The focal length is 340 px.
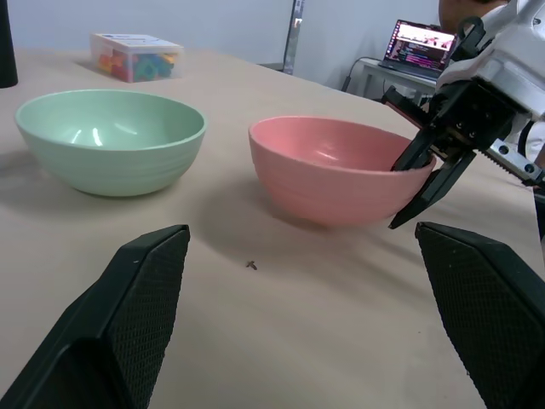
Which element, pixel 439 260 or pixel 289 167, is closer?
pixel 439 260

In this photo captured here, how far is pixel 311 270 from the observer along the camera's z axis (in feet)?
0.760

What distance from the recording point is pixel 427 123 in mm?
250

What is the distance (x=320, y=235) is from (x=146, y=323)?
0.678 feet

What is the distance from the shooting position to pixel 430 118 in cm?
25.2

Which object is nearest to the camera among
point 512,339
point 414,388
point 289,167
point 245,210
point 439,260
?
point 512,339

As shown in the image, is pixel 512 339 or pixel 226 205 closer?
pixel 512 339

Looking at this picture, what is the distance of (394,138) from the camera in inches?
11.30

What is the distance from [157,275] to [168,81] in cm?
58.2

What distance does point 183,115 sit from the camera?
303 mm

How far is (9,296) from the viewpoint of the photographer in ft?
0.583

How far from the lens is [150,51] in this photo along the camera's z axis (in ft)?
1.800

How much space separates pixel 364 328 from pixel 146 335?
0.156 meters

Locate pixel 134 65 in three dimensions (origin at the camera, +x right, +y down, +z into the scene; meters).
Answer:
(-0.226, -0.230, 0.537)

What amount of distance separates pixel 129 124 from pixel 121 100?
2.4 centimetres

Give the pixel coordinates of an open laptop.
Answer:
(421, 48)

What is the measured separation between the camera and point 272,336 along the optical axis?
0.180 meters

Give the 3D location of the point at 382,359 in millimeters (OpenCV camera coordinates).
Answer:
(59, 82, 179)
